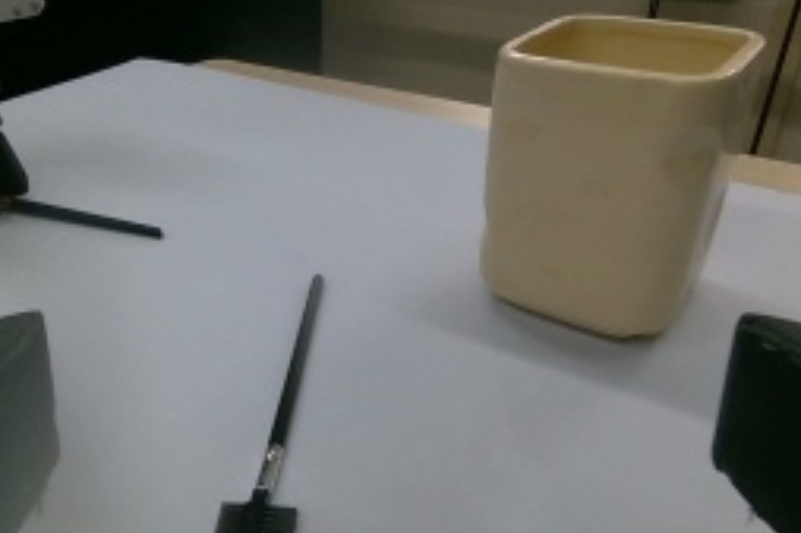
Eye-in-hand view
If the black comb-headed brush @ (253, 528) were turned to face away from the cup @ (619, 89), which way would it face in the image, right or left?
A. left
B. right
Answer:
A.
For a narrow frame that holds only half the photo, right or left, which half should go in so the cup @ (619, 89) is included?
A. left
B. right
Answer:
B.
Which way, left or right, should the robot turn its wrist to bring the black comb-headed brush @ (253, 528) to the middle of the picture?
A. left
B. right
Answer:
A.
